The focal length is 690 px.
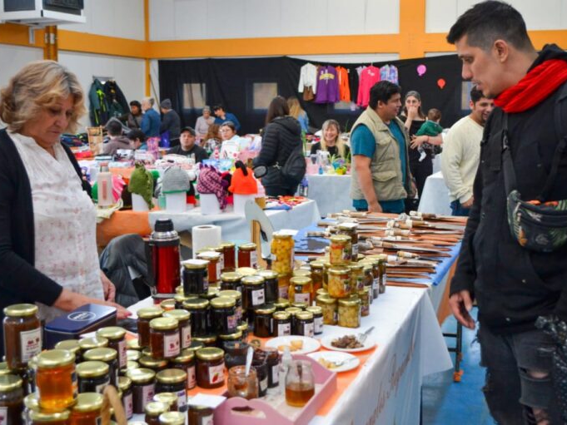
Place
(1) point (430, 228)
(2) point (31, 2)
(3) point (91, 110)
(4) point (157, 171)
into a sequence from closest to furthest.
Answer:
(1) point (430, 228) → (4) point (157, 171) → (2) point (31, 2) → (3) point (91, 110)

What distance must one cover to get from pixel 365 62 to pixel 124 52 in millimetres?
5304

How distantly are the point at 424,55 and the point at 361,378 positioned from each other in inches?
501

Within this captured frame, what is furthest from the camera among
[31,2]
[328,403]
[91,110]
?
[91,110]

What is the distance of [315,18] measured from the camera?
14.5 meters

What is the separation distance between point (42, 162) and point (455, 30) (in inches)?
51.9

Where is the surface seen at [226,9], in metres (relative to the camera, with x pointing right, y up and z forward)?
(-1.25, 4.50, 15.23)

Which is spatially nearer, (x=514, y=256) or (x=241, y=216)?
(x=514, y=256)

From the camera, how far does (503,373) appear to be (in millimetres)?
1978

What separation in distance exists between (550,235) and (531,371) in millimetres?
372

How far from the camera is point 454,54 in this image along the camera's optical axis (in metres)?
13.4

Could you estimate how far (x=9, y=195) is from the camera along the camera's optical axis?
201 centimetres

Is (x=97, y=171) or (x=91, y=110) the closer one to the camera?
(x=97, y=171)

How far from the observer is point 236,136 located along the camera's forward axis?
8.72 m

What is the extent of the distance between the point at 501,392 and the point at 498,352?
4.7 inches

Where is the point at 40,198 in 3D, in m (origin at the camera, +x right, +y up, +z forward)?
(-0.75, 0.04, 2.11)

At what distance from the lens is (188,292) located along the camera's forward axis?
1879mm

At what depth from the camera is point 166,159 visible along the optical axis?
657 centimetres

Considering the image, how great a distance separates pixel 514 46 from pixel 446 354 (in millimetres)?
1259

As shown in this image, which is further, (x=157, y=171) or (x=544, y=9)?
(x=544, y=9)

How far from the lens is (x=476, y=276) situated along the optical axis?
2.12 m

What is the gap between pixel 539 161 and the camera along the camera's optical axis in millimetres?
1843

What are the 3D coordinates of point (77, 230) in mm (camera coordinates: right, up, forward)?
(-664, -59, 2219)
